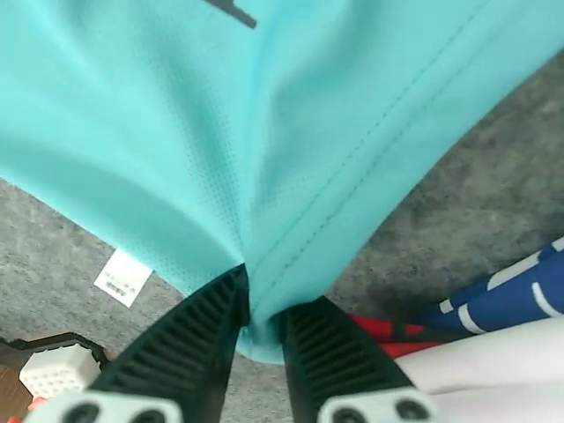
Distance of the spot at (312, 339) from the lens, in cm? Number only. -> 9.8
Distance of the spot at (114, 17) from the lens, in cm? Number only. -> 10.9
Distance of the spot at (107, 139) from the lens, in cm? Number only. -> 13.2
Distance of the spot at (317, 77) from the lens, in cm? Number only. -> 10.5
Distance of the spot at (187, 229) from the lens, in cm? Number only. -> 14.3
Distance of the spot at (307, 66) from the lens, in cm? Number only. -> 10.3
